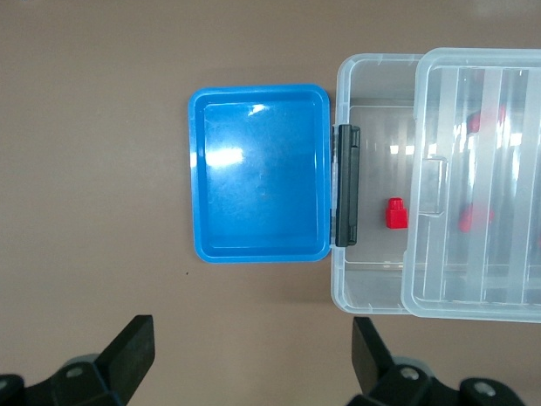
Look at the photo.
How far away does the spot at pixel (388, 269) sit from the point where this was shot?
Roughly 66.7 cm

Is the spot at pixel (123, 338) nearer the camera than the spot at pixel (65, 188), or is it the reverse?
The spot at pixel (123, 338)

please estimate depth for the spot at pixel (156, 293)
Roughly 68.4 cm

Is the distance from the camera to the spot at pixel (125, 71) smaller than the distance from the camera to the spot at pixel (483, 125)?
No

What's the depth of the spot at pixel (480, 342) in this frame?
Roughly 67.0 cm

What is the direct line distance between the spot at pixel (125, 71) and the spot at pixel (480, 342)?
Roughly 88.9 cm

